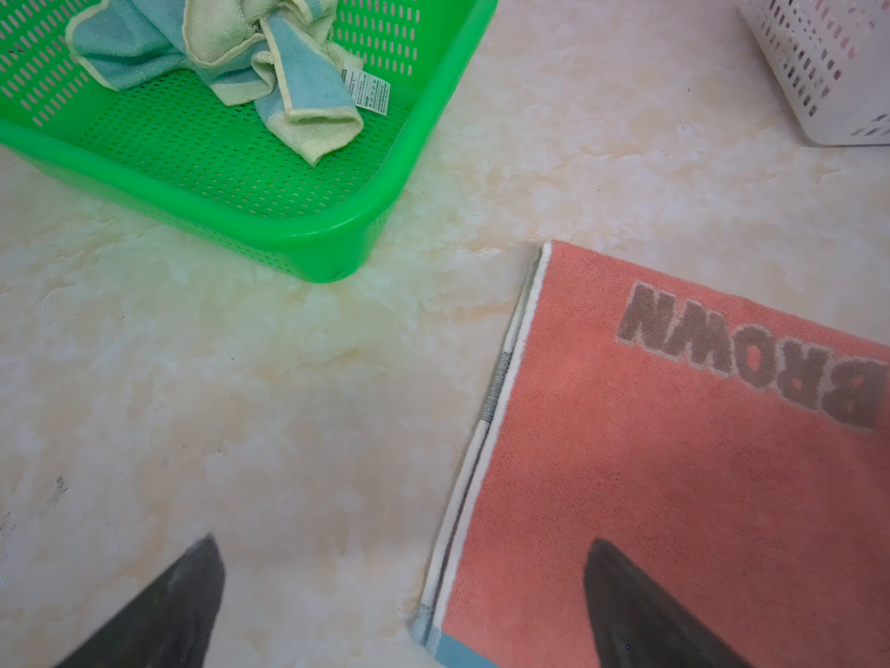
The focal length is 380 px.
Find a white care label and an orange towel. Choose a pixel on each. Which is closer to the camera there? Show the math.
White care label: pixel (368, 89), depth ≈ 32.9 cm
Orange towel: pixel (699, 430), depth ≈ 22.8 cm
Depths: 22.8 < 32.9
Closer: orange towel
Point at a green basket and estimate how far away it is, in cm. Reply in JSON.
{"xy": [185, 158], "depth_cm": 32.5}
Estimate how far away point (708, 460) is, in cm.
22.1
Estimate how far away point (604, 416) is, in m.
0.233
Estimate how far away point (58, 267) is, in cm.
29.5
